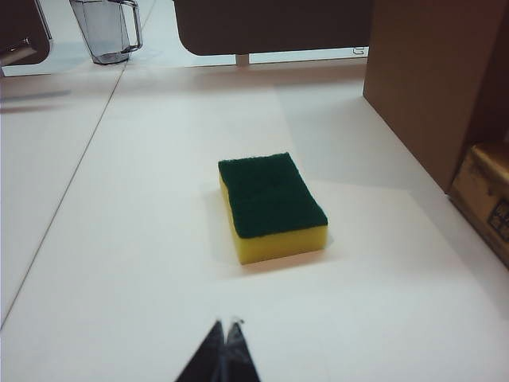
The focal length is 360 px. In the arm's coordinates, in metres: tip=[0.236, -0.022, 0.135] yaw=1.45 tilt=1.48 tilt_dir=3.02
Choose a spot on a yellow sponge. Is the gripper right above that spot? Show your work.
Yellow sponge: pixel (272, 207)
Going straight down, the gripper lands: below the image
Offset right in the image ≈ 0.012 m
Offset up in the image ≈ 0.170 m
Image right, in the arm's axes = (cos(yaw), sin(yaw)) = (cos(1.45), sin(1.45)) = (0.121, 0.993)
Image up, in the arm's axes = (-sin(yaw), cos(yaw)) = (-0.993, 0.121)
Move = offset right * image right + offset up * image up = 0.012 * (0.121, 0.993) + 0.170 * (-0.993, 0.121) = (-0.167, 0.032) m
New position = tip + move = (0.236, -0.022) + (-0.167, 0.032) = (0.069, 0.010) m
Distance to move = sqrt((-0.167)^2 + 0.032^2) = 0.170 m
Lined up (within 0.02 m)? 0.170 >= 0.02, so no
